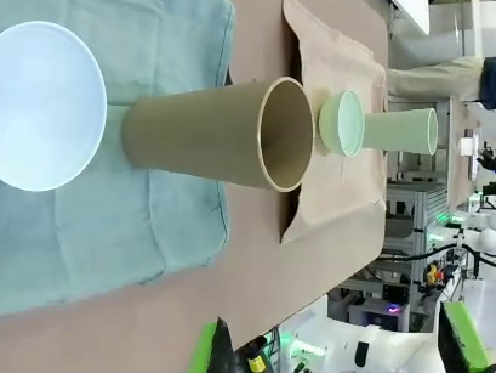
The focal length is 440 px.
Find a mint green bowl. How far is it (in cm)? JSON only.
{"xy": [342, 117], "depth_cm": 75.8}
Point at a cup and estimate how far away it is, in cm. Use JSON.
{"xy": [239, 133], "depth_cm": 31.6}
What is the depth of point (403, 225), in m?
2.545
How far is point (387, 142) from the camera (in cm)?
81.5
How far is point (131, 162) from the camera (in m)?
0.408
